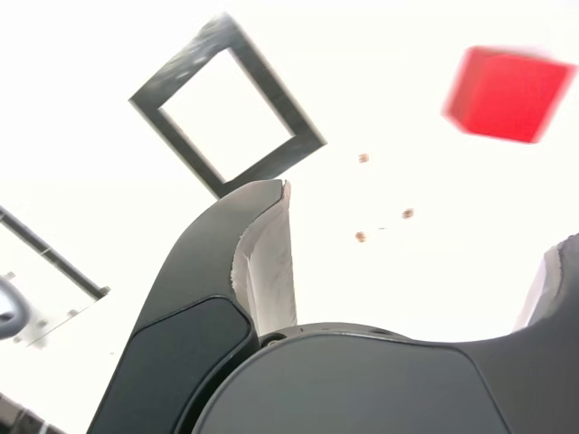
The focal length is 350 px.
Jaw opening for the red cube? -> Around 5.0 centimeters across.
